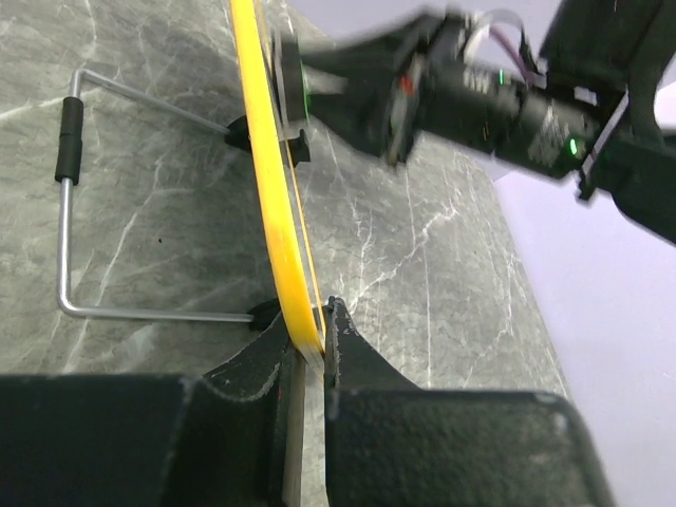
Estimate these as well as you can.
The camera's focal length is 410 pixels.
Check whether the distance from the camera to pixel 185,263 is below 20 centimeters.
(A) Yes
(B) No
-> (B) No
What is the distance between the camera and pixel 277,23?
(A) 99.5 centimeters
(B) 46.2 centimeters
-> (B) 46.2 centimeters
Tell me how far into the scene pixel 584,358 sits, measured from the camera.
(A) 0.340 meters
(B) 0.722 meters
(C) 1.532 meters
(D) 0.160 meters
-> (B) 0.722 meters
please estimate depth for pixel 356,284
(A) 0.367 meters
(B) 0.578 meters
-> (A) 0.367 meters
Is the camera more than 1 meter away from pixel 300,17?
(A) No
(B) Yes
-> (A) No
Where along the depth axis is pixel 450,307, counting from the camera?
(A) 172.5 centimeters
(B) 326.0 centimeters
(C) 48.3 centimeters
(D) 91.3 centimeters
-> (C) 48.3 centimeters
